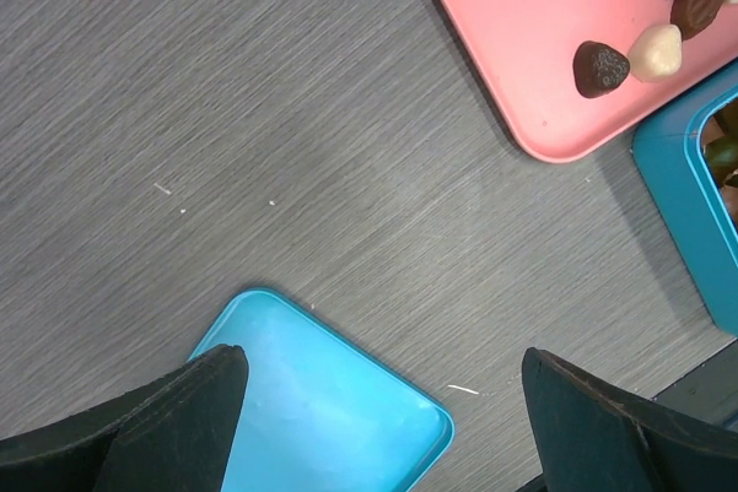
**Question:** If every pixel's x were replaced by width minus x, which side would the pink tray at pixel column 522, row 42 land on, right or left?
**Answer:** Left

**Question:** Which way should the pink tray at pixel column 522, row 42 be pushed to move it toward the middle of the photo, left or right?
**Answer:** Left

